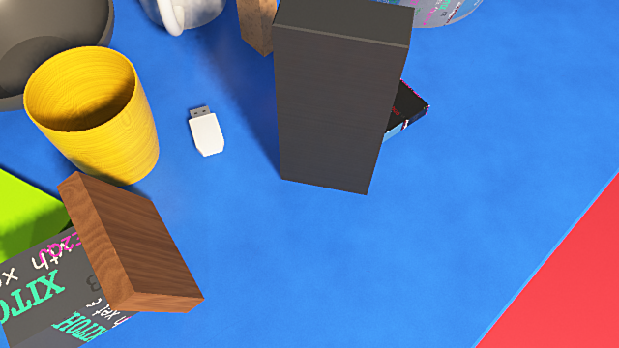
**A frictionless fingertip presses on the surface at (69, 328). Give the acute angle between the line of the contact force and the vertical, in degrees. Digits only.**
90

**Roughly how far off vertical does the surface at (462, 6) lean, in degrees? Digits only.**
16

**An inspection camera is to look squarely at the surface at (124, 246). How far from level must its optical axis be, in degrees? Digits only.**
21

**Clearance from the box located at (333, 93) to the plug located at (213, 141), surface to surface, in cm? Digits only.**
5

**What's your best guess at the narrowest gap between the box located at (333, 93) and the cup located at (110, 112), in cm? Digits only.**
8

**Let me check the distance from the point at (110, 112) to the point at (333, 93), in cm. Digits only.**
18

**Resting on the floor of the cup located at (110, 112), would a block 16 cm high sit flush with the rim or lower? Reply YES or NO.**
NO

